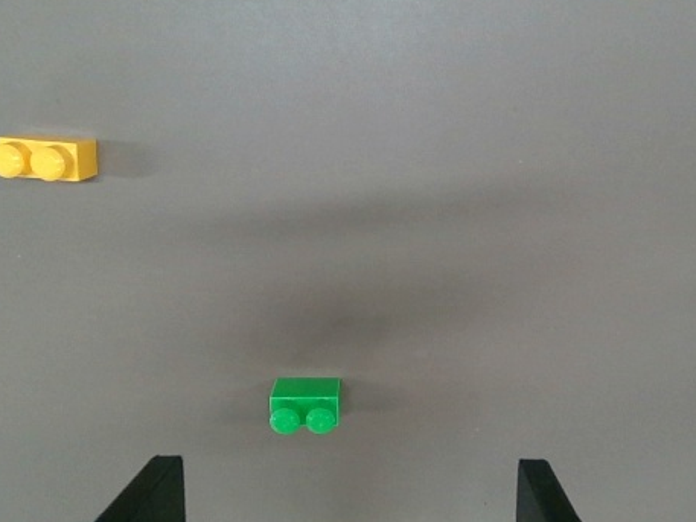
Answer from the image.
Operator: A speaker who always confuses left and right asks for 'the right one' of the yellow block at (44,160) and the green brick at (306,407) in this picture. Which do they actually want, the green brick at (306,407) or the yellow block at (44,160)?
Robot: the yellow block
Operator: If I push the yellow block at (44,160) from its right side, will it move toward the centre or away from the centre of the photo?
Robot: away from the centre
